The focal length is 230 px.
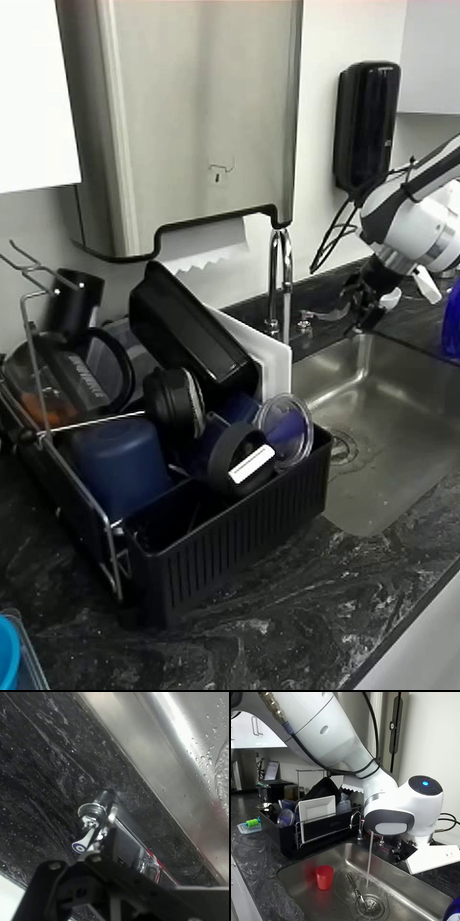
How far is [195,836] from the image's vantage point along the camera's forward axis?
294mm

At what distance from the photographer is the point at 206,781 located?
355mm

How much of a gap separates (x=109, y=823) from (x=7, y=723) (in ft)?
0.465

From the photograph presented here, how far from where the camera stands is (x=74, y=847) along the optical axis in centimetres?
23.8

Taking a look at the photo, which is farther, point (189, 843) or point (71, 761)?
point (189, 843)

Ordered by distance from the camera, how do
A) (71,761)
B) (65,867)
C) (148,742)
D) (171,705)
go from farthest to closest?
(171,705) → (148,742) → (71,761) → (65,867)

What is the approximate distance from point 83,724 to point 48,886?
15.8 cm

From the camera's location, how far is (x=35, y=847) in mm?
273

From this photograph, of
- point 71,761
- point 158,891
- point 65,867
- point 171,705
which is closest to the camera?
point 158,891

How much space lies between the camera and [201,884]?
330 millimetres

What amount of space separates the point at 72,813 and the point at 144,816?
97mm

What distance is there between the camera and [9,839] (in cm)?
25.5

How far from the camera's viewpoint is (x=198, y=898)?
88 millimetres

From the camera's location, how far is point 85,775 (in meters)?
0.256

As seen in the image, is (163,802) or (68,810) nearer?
(163,802)

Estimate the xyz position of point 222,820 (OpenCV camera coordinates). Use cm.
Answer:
(18.7, 2.3, 38.6)

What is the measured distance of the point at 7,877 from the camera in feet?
0.818

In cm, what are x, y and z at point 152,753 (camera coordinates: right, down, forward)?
(4.6, -6.2, 27.3)

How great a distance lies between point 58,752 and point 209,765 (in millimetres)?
224

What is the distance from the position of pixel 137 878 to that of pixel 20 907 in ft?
0.141

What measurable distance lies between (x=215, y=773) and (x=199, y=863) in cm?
14.3

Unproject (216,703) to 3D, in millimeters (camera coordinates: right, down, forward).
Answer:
(130, -133, 288)
